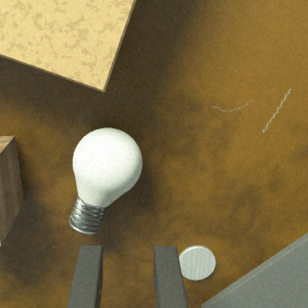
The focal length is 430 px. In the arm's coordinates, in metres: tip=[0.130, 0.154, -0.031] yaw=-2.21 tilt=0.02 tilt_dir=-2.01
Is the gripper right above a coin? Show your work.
Coin: pixel (197, 263)
Going straight down, the gripper lands at: (127, 217)
Gap right in the image ≈ 0.034 m
Gap up in the image ≈ -0.024 m
Image right, in the arm's axes = (cos(yaw), sin(yaw)) = (cos(-2.21), sin(-2.21)) = (-0.597, -0.803)
Image up, in the arm's axes = (-sin(yaw), cos(yaw)) = (0.803, -0.597)
Move = gap right × image right + gap up × image up = 0.034 × (-0.597, -0.803) + (-0.024) × (0.803, -0.597) = (-0.040, -0.013) m
New position = tip + move = (0.130, 0.154) + (-0.040, -0.013) = (0.090, 0.141) m
Distance to move = √((-0.040)² + (-0.013)²) = 0.042 m
Lined up (within 0.02 m)? 0.042 ≥ 0.02, so no
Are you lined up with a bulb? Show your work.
Bulb: pixel (102, 175)
Going straight down, the gripper lands at: (127, 217)
Gap right in the image ≈ -0.010 m
Gap up in the image ≈ 0.032 m
Image right, in the arm's axes = (cos(yaw), sin(yaw)) = (cos(-2.21), sin(-2.21)) = (-0.597, -0.803)
Image up, in the arm's axes = (-sin(yaw), cos(yaw)) = (0.803, -0.597)
Move = gap right × image right + gap up × image up = -0.010 × (-0.597, -0.803) + 0.032 × (0.803, -0.597) = (0.032, -0.011) m
New position = tip + move = (0.130, 0.154) + (0.032, -0.011) = (0.162, 0.143) m
Distance to move = √(0.032² + (-0.011)²) = 0.034 m
Lined up (within 0.02 m)? 0.034 ≥ 0.02, so no
